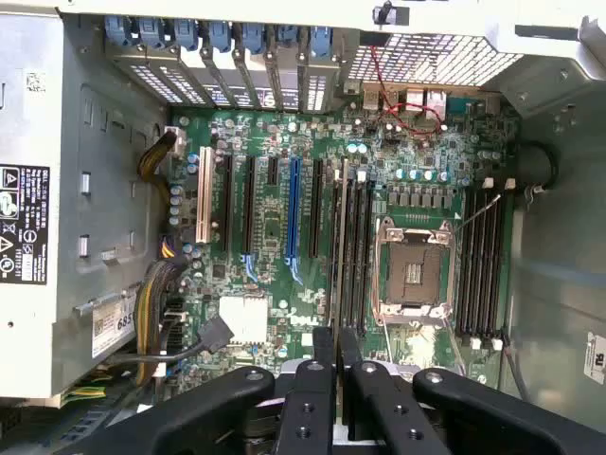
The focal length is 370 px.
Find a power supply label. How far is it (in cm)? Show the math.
Position in the image: (21, 227)
Opposite edges: (22, 283), (25, 166)
Apparent size = sqrt((25 - 22)^2 + (283 - 166)^2) = 117 px
Actual size ≈ 6.3 cm
Distance = focal length * actual size / apparent size = 370 * 6.3 / 117 = 19.9 cm
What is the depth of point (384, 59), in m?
0.26
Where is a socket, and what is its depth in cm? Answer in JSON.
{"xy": [416, 275], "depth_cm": 34.8}
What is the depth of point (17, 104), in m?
0.19
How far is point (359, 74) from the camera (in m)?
0.29
